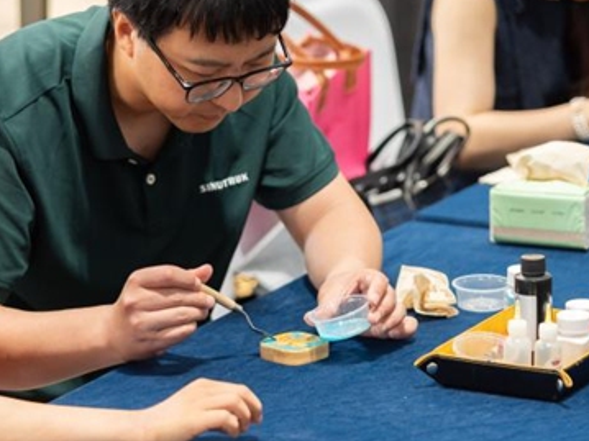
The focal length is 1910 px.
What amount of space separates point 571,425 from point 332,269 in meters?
0.54

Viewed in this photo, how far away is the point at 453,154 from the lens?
313cm

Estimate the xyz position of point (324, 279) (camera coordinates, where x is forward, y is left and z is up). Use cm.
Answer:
(234, -4, -7)

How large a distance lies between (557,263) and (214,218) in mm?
444

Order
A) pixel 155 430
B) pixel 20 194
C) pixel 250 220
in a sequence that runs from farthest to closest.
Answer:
1. pixel 250 220
2. pixel 20 194
3. pixel 155 430

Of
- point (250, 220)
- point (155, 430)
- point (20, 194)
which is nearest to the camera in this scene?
point (155, 430)

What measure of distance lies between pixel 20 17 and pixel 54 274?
5.32 feet

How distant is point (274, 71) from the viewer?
2.14 m

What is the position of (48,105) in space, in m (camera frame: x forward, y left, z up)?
(2.25, 0.29, 0.14)

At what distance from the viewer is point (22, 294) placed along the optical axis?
235cm

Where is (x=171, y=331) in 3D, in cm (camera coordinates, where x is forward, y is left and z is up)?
(202, 13, -12)

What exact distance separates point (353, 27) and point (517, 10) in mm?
426

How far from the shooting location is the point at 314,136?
8.32ft

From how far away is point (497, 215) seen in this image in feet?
8.35

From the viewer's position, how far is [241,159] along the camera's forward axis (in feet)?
7.99

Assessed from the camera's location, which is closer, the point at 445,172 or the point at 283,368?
the point at 283,368

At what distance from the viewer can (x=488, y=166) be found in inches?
127

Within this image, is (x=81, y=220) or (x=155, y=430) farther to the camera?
(x=81, y=220)

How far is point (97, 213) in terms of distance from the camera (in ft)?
7.65

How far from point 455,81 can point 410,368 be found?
4.32 feet

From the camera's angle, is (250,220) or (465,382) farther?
(250,220)

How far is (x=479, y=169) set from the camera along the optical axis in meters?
3.25

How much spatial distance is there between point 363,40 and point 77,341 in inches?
67.5
